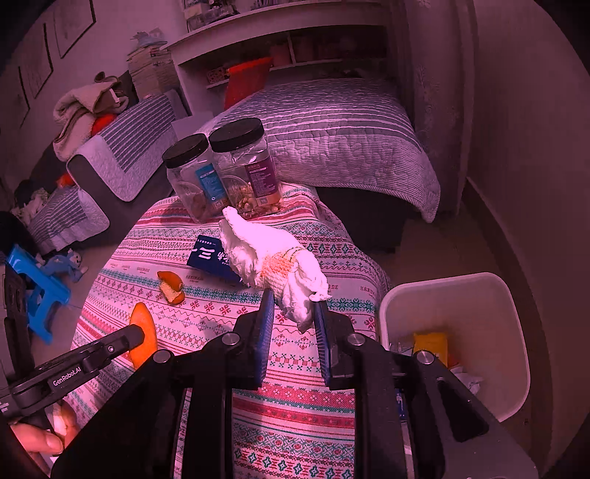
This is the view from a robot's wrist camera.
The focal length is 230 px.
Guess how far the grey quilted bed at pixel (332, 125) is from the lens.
The camera is 387 mm from the grey quilted bed at pixel (332, 125).
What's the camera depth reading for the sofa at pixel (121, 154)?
Estimated at 658 mm.
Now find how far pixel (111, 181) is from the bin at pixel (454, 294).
Looks like 1039 mm.
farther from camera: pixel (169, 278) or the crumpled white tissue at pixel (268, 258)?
Pixel (169, 278) is the farther one.
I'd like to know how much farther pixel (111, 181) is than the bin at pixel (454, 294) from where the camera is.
It's 352 mm deeper.
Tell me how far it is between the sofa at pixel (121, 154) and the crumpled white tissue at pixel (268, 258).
Around 934 mm, point to point.
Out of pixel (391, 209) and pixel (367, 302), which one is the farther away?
Pixel (391, 209) is farther.
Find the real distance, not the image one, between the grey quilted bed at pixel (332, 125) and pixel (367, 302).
320 mm
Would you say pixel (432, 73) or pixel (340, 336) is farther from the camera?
Pixel (432, 73) is further away.
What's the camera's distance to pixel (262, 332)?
Roughly 84 mm from the viewpoint.
